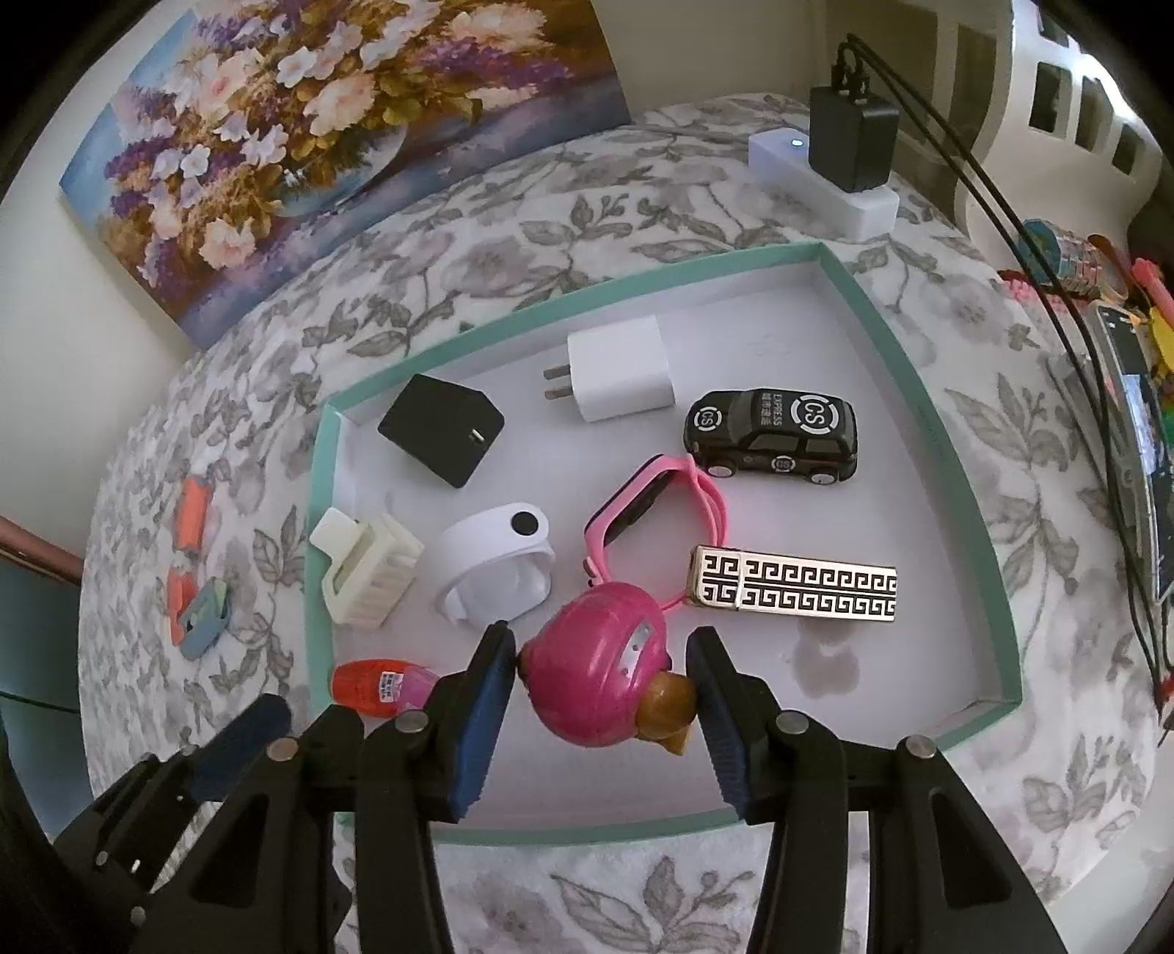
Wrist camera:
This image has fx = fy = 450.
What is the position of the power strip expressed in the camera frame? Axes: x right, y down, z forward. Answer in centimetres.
(14.1, -21.2, 20.3)
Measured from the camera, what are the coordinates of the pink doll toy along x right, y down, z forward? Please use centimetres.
(0.0, 3.1, 9.4)
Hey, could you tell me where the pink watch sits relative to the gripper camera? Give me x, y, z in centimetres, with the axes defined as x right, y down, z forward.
(2.0, -0.4, 17.7)
